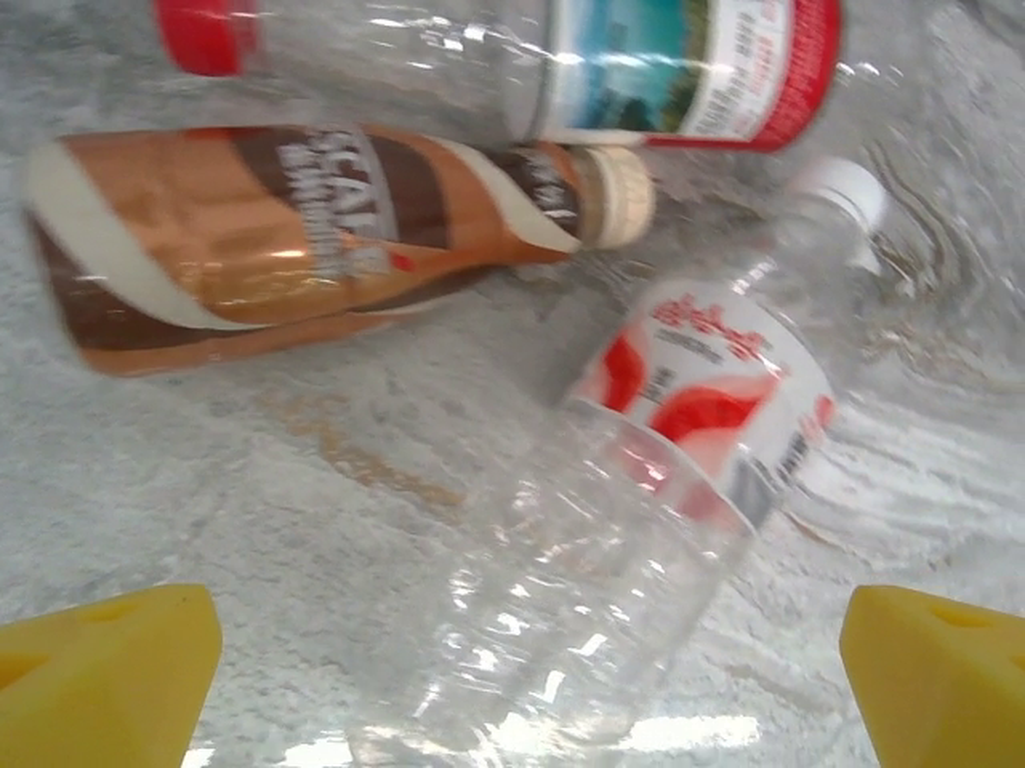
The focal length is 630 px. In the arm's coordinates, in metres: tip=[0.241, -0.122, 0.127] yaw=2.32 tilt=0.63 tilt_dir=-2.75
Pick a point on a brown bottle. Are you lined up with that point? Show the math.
Brown bottle: pixel (305, 224)
Spot straight below the gripper: (443, 541)
Gap right in the image ≈ -0.040 m
Gap up in the image ≈ 0.079 m
Image right, in the arm's axes = (cos(yaw), sin(yaw)) = (cos(2.32), sin(2.32)) = (-0.681, 0.732)
Image up, in the arm's axes = (-sin(yaw), cos(yaw)) = (-0.732, -0.681)
Move = gap right * image right + gap up * image up = -0.040 * (-0.681, 0.732) + 0.079 * (-0.732, -0.681) = (-0.031, -0.083) m
Target = tip + move = (0.241, -0.122) + (-0.031, -0.083) = (0.210, -0.205) m
Length of the move = sqrt((-0.031)^2 + (-0.083)^2) = 0.089 m
Lined up (within 0.02 m)? 0.089 >= 0.02, so no
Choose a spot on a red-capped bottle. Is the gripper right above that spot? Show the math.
Red-capped bottle: pixel (641, 64)
Spot straight below the gripper: (443, 541)
Gap right in the image ≈ 0.047 m
Gap up in the image ≈ 0.135 m
Image right, in the arm's axes = (cos(yaw), sin(yaw)) = (cos(2.32), sin(2.32)) = (-0.681, 0.732)
Image up, in the arm's axes = (-sin(yaw), cos(yaw)) = (-0.732, -0.681)
Move = gap right * image right + gap up * image up = 0.047 * (-0.681, 0.732) + 0.135 * (-0.732, -0.681) = (-0.131, -0.058) m
Target = tip + move = (0.241, -0.122) + (-0.131, -0.058) = (0.110, -0.180) m
Length of the move = sqrt((-0.131)^2 + (-0.058)^2) = 0.143 m
Lined up (within 0.02 m)? 0.143 >= 0.02, so no
